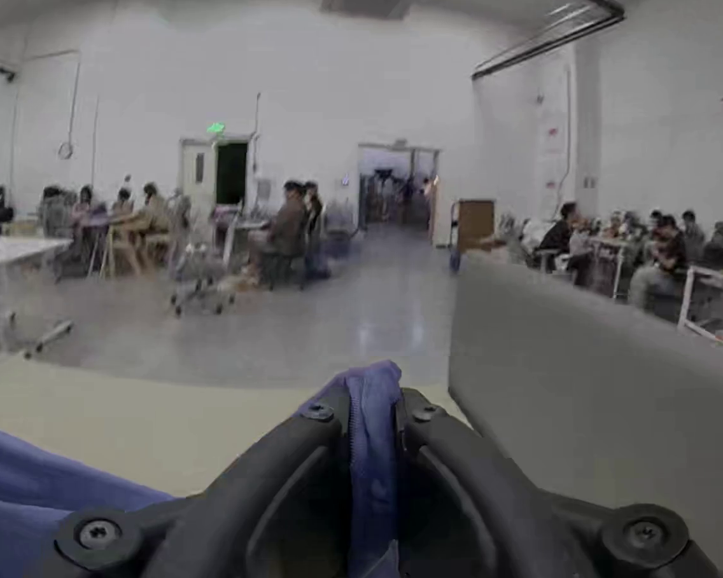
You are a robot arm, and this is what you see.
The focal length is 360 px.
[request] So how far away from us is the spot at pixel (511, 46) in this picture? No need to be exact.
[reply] Around 656 cm.
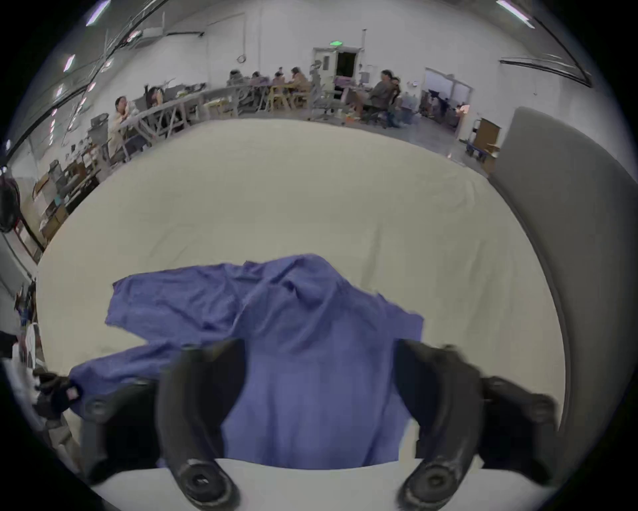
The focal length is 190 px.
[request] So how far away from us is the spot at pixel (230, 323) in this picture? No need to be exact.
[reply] Around 21 cm.
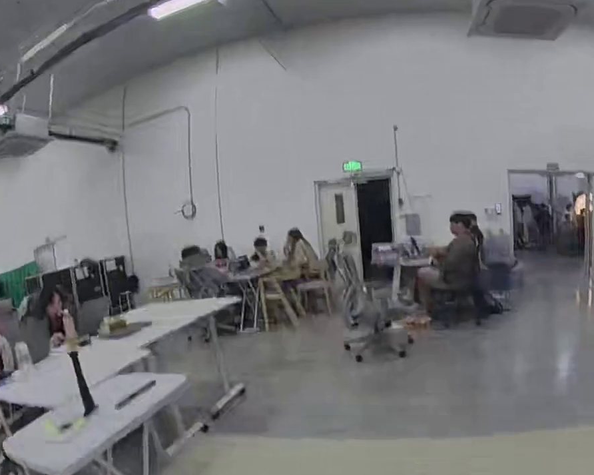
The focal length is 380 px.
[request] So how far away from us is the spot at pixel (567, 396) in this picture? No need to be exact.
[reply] Around 191 cm.
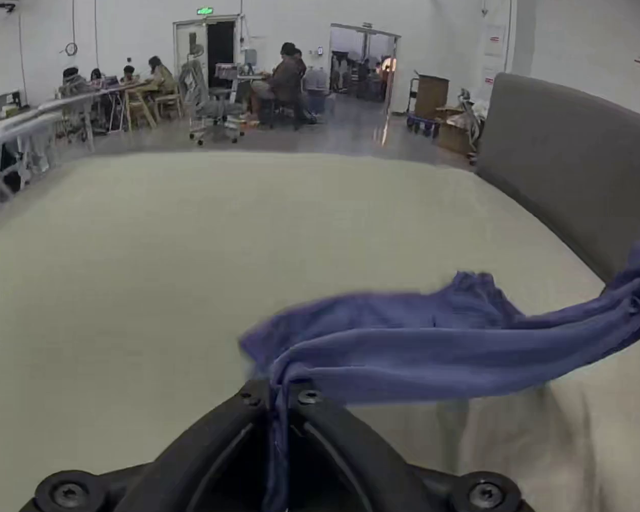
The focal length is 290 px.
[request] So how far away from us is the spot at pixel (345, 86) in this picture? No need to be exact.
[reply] Around 627 cm.
